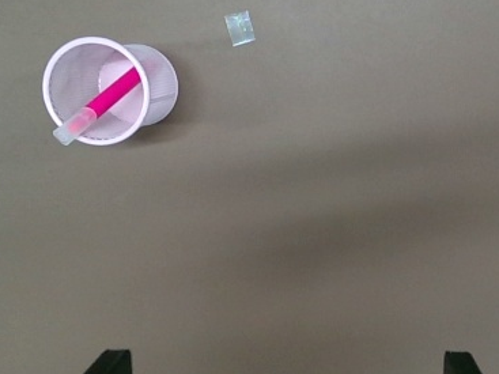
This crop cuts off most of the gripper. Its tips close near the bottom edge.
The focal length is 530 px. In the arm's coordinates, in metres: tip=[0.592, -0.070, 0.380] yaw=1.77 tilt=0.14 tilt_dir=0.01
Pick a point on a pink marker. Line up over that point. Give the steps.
Pink marker: at (84, 117)
Spot straight below the gripper: (323, 142)
Error right in the picture ≈ -0.198 m
Error up in the picture ≈ 0.040 m
Picture right, in the arm's axes = (cos(yaw), sin(yaw)) = (cos(1.77), sin(1.77)) = (-0.198, 0.980)
Picture up, in the arm's axes = (-sin(yaw), cos(yaw)) = (-0.980, -0.198)
Move = error right * picture right + error up * picture up = -0.198 * (-0.198, 0.980) + 0.040 * (-0.980, -0.198) = (0.000, -0.202) m
New position = tip + move = (0.592, -0.070) + (0.000, -0.202) = (0.592, -0.272) m
Length of the move = sqrt(0.000^2 + (-0.202)^2) = 0.202 m
Lined up before the move (within 0.02 m)? 0.202 >= 0.02, so no
